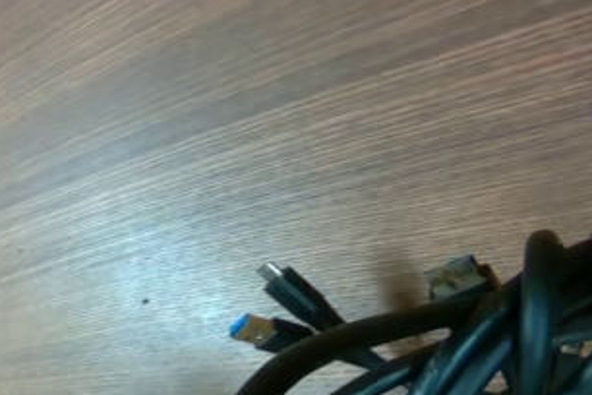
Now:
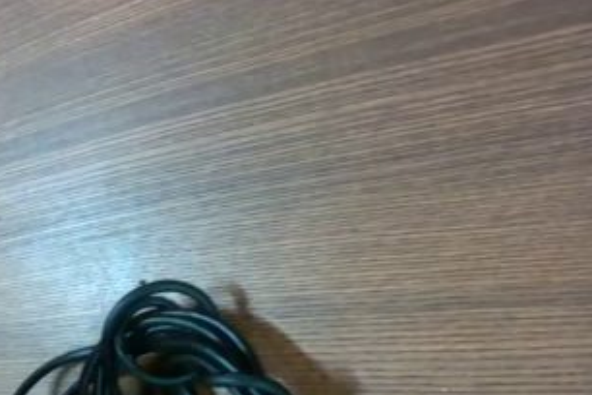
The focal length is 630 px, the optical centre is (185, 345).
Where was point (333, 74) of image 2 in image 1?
[298, 95]
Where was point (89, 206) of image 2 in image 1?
[95, 234]
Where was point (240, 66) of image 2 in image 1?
[216, 95]
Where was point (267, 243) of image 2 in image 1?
[251, 258]
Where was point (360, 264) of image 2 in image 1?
[334, 272]
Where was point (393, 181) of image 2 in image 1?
[358, 192]
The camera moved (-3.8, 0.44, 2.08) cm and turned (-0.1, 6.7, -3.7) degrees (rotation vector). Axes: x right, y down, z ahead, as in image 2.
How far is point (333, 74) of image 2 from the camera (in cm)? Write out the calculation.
In image 1: (298, 95)
Lens distortion: small
Without the rotation = (298, 95) rotated by (0.1, -6.7, 3.7) degrees = (239, 103)
Shift in x = 239 - 333 = -94 px
Pixels from centre = 239 - 185 = 54 px
Depth = (focal length * move right - pixels from centre * move ahead) / shift = (630 * (-3.8) - 54 * 2.08) / (-94) = (-2394 - 112.32) / (-94) = -2506.32 / (-94) = 26.7 cm
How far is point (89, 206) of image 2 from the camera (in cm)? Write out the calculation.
In image 1: (95, 234)
Lens distortion: small
Without the rotation = (95, 234) rotated by (0.1, -6.7, 3.7) degrees = (26, 222)
Shift in x = 26 - 89 = -63 px
Pixels from centre = 26 - 185 = -159 px
Depth = (focal length * move right - pixels from centre * move ahead) / shift = (630 * (-3.8) - (-159) * 2.08) / (-63) = (-2394 - (-330.72)) / (-63) = -2063.28 / (-63) = 32.8 cm
